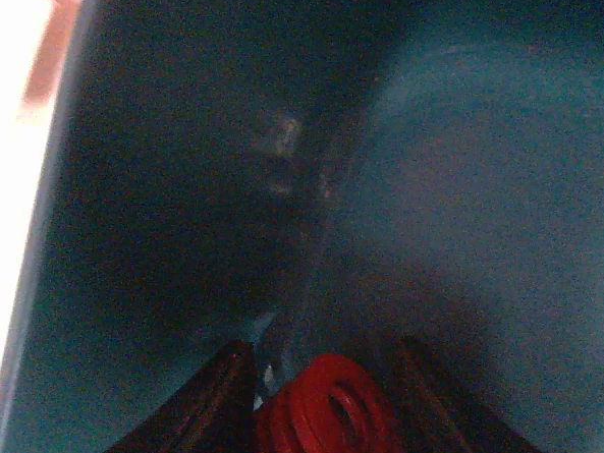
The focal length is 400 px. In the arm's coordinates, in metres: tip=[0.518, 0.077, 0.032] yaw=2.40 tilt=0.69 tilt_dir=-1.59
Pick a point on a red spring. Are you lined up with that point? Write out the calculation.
Red spring: pixel (329, 419)
Going straight down, the gripper lands at: (326, 358)
Gap right in the picture ≈ 0.010 m
Gap up in the picture ≈ -0.006 m
Picture right, in the arm's axes = (cos(yaw), sin(yaw)) = (cos(2.40), sin(2.40)) = (-0.737, 0.675)
Picture up, in the arm's axes = (-sin(yaw), cos(yaw)) = (-0.675, -0.737)
Move = gap right × picture right + gap up × picture up = 0.010 × (-0.737, 0.675) + (-0.006) × (-0.675, -0.737) = (-0.003, 0.011) m
New position = tip + move = (0.518, 0.077) + (-0.003, 0.011) = (0.515, 0.088) m
Length of the move = √((-0.003)² + 0.011²) = 0.011 m
Lined up (within 0.02 m)? 0.011 < 0.02, so yes
